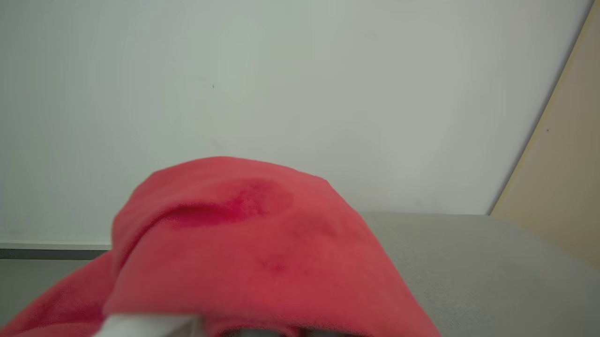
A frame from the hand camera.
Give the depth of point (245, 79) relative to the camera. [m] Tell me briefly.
The camera is 0.627 metres from point (245, 79).
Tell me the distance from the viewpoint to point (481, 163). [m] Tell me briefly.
Point (481, 163) sits about 1.010 metres away.
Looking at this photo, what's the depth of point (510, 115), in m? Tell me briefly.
Maybe 0.938 metres.
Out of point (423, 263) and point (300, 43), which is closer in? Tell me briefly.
Point (423, 263), it seems.
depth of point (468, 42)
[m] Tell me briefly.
Around 0.742 metres.
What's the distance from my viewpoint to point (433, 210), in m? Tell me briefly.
Maybe 1.043 metres.
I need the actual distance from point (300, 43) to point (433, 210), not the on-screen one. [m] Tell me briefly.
About 0.906 metres apart.
